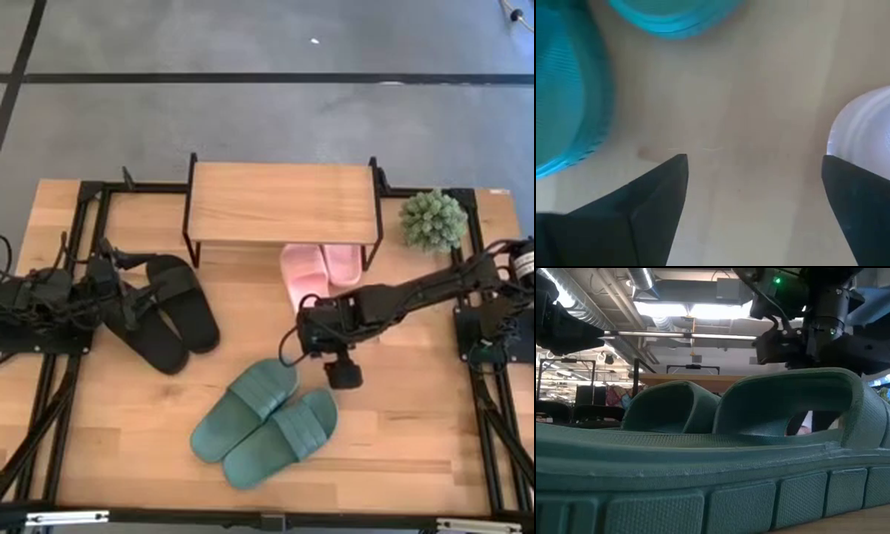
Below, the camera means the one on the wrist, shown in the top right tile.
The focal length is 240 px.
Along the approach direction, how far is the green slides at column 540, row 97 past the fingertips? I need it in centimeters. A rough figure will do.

2 centimeters.

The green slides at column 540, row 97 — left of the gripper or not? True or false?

True.

